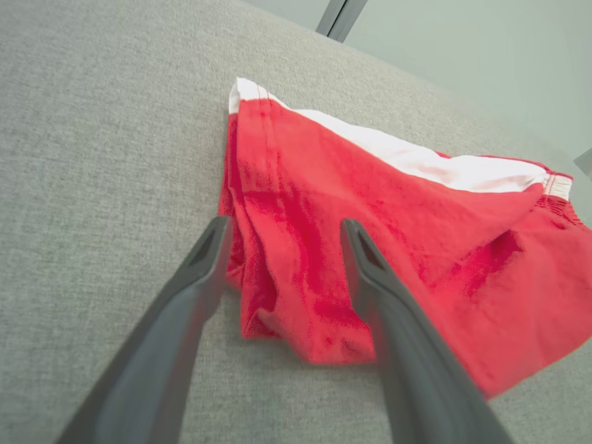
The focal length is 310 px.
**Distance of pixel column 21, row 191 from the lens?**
11.6 cm

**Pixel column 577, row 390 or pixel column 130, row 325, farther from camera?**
pixel column 577, row 390

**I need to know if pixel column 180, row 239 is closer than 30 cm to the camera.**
yep

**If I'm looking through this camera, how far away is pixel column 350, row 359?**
13.2 cm

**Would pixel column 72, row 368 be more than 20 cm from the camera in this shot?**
nope

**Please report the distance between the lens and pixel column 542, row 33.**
73.8 cm

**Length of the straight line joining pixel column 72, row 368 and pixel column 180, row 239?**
6.2 cm

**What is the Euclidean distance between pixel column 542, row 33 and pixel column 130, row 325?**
103.8 cm

